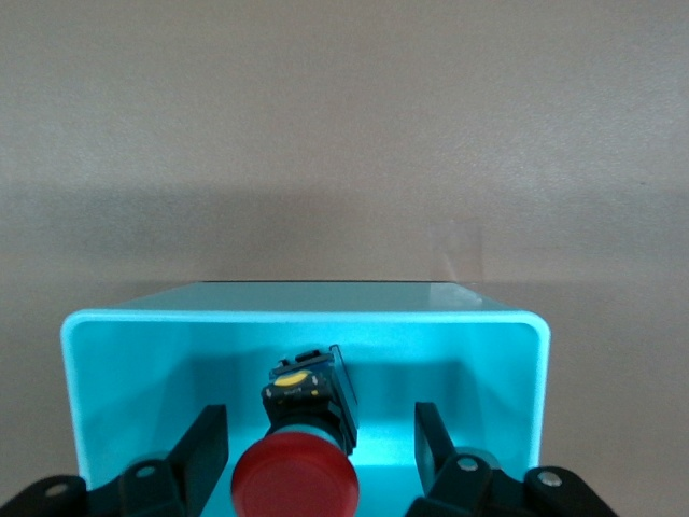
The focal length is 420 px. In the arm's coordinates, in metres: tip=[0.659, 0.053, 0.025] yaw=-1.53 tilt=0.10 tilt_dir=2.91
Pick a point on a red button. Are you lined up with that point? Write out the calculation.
Red button: at (296, 485)
Where the gripper would land: (321, 420)
Gap right in the image ~ -0.004 m
Gap up in the image ~ 0.004 m
Image right, in the arm's axes = (cos(yaw), sin(yaw)) = (cos(-1.53), sin(-1.53)) = (0.041, -0.999)
Image up, in the arm's axes = (-sin(yaw), cos(yaw)) = (0.999, 0.041)
Move = gap right * image right + gap up * image up = -0.004 * (0.041, -0.999) + 0.004 * (0.999, 0.041) = (0.004, 0.004) m
New position = tip + move = (0.659, 0.053) + (0.004, 0.004) = (0.663, 0.057) m
Distance to move = sqrt(0.004**2 + 0.004**2) = 0.006 m
Lined up (within 0.02 m)? 0.006 < 0.02, so yes
